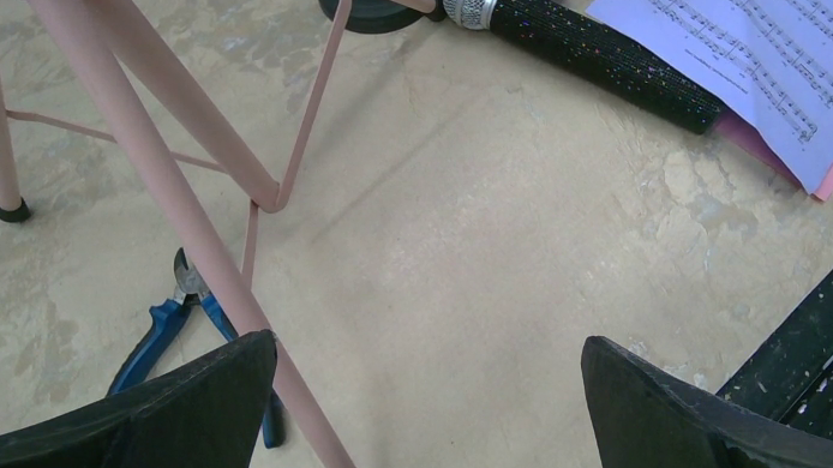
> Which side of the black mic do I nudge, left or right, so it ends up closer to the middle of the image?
right
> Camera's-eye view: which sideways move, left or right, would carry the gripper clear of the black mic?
left
